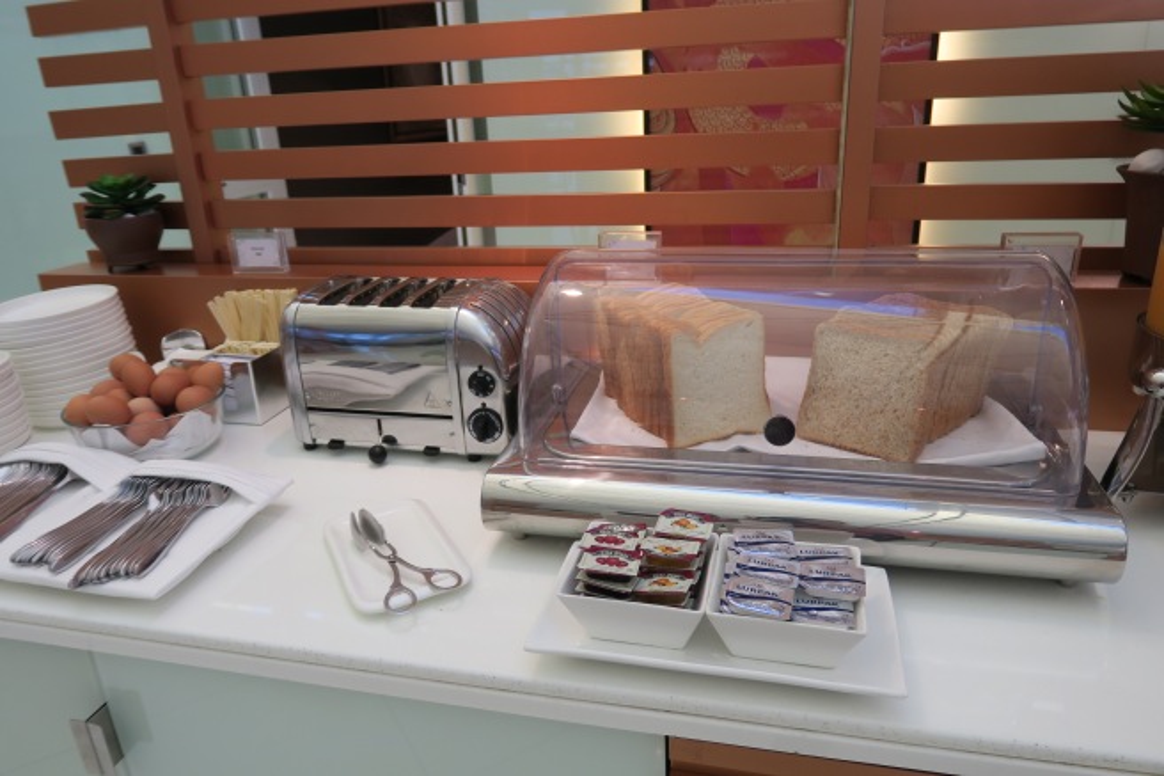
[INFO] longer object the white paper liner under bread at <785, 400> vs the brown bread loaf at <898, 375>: The white paper liner under bread
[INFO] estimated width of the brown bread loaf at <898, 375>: 143 millimeters
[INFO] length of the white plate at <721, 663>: 309 millimeters
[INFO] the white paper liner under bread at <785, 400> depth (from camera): 1152 millimeters
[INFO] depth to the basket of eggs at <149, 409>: 1295 millimeters
